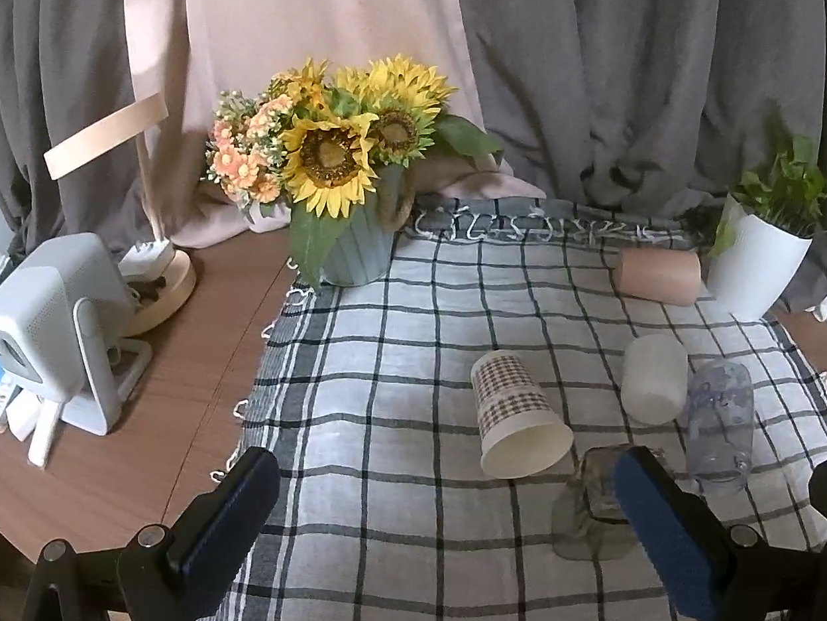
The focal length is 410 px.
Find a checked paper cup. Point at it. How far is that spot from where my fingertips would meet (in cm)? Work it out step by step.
Where the fingertips would meet: pixel (446, 441), depth ≈ 13.1 cm
Checked paper cup: pixel (513, 414), depth ≈ 29.2 cm
Ahead = object depth - fingertip depth = 29.2 - 13.1 = 16.1 cm
Right of the fingertips ≈ 4.9 cm
Down from the fingertips ≈ 2.4 cm
Distance = √(ahead² + right² + down²) = √(16.1² + 4.9² + 2.4²) = 17.0 cm
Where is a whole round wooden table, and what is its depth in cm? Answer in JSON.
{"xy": [140, 427], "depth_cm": 34.4}
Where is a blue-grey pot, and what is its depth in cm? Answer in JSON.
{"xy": [360, 247], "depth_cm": 46.2}
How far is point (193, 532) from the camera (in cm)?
6.4
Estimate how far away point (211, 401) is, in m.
0.376
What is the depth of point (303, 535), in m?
0.281
